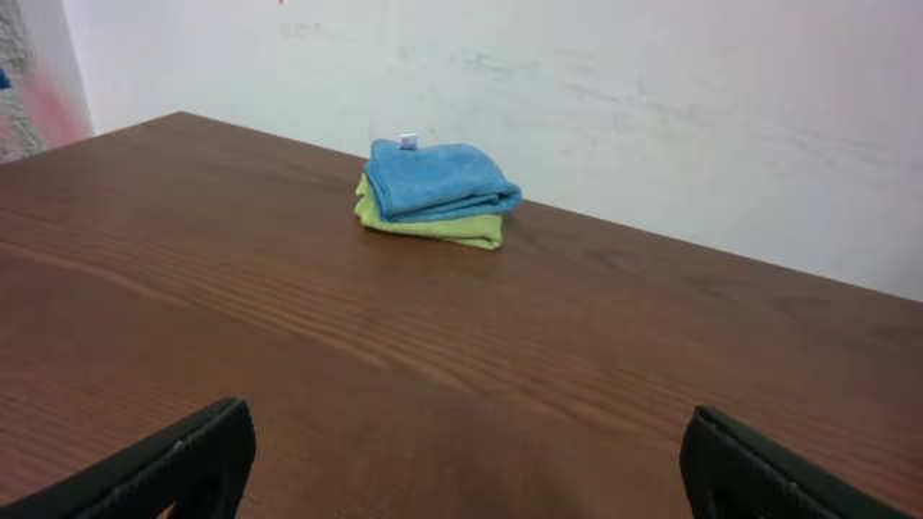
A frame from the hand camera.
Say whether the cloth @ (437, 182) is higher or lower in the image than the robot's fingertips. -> higher
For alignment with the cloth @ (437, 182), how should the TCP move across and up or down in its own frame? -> left 30 mm; down 70 mm
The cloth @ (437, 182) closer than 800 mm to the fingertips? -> yes
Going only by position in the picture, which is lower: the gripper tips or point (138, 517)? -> point (138, 517)
